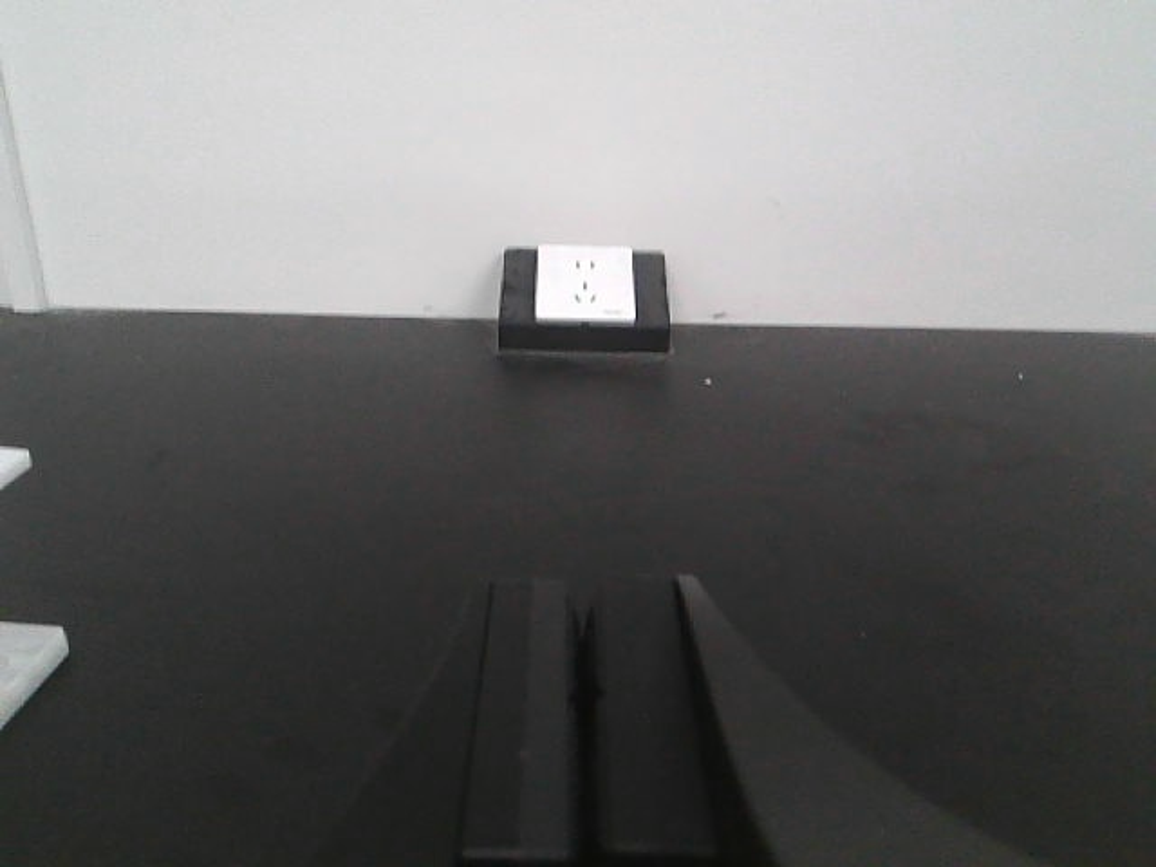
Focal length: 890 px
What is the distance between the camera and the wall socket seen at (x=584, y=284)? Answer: About 776 mm.
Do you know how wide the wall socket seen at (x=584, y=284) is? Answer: About 85 mm.
